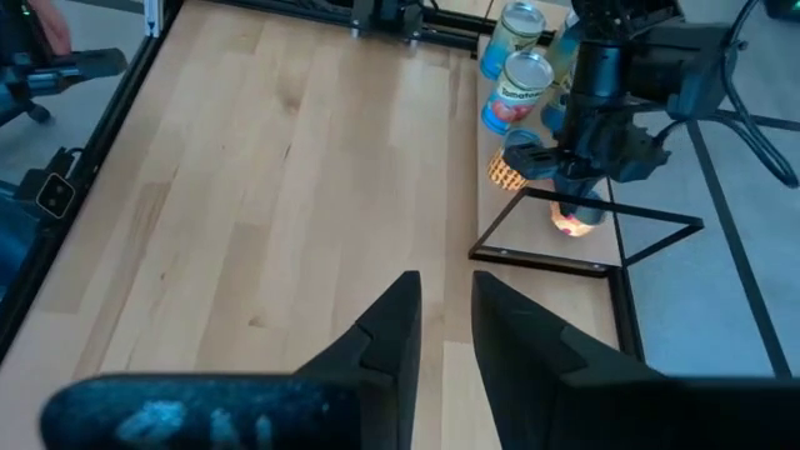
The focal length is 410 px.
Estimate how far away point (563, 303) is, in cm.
55.2
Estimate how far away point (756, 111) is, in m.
2.246
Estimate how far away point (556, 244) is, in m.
0.539
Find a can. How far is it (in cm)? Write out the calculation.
Location: (526, 76)
Edges: (498, 79), (533, 105)
Apparent span = √((533 - 498)² + (105 - 79)²) = 44 px
Actual span ≈ 6.0 cm
Distance = focal length · actual span / apparent span = 410 · 6.0 / 44 = 55.9 cm
